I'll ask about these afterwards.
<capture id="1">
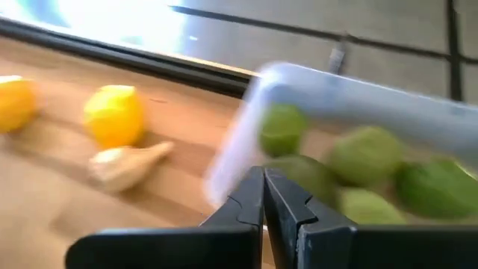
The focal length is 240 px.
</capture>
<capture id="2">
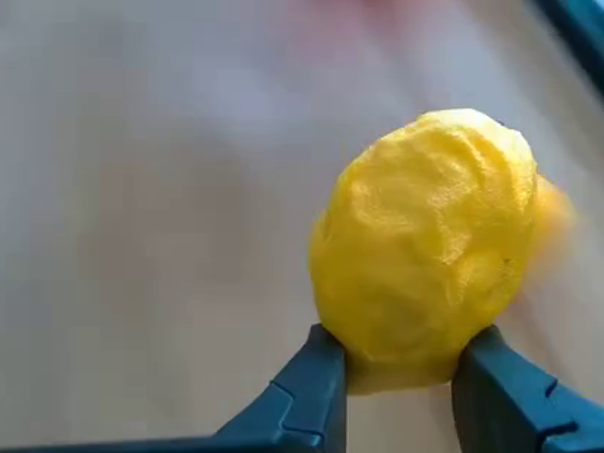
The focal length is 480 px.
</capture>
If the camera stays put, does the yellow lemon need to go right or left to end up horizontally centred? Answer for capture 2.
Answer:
Left.
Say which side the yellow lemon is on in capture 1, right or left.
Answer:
Left.
